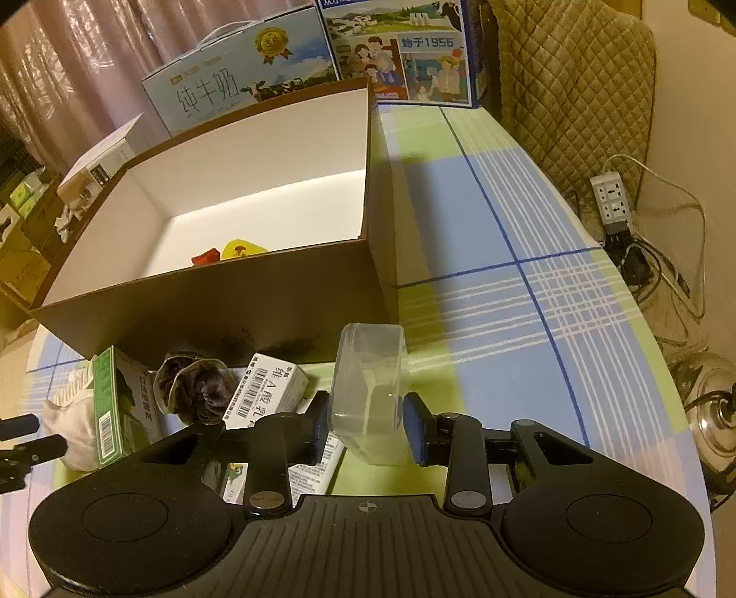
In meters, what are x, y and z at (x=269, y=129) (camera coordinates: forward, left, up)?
(0.331, 0.110, 0.212)

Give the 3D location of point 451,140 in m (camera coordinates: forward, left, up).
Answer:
(0.389, -0.107, 0.228)

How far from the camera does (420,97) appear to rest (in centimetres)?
45.1

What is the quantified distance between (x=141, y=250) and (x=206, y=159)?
0.502 ft

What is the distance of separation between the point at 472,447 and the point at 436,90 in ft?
1.705

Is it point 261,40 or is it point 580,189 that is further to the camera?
point 580,189

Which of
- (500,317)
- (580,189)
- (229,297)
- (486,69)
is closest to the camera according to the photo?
(229,297)

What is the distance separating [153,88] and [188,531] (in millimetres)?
563

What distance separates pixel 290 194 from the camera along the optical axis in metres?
0.388

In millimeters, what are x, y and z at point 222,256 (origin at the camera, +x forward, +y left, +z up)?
(316, 144, 63)

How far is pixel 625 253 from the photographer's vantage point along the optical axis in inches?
22.45

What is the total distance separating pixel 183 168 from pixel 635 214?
3.232 ft

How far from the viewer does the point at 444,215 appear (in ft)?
1.041

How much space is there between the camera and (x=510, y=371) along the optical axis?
222 millimetres

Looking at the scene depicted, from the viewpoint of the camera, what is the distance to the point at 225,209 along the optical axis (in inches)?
15.99

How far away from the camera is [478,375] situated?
22.7 cm

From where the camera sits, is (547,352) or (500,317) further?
(500,317)

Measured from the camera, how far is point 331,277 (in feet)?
0.569

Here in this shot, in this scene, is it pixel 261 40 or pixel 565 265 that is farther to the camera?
pixel 261 40

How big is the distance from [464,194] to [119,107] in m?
1.614

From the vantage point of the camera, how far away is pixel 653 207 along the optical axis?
599 millimetres

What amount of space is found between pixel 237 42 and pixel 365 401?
0.496 m

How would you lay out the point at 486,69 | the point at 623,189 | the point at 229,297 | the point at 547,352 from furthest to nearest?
1. the point at 623,189
2. the point at 486,69
3. the point at 547,352
4. the point at 229,297
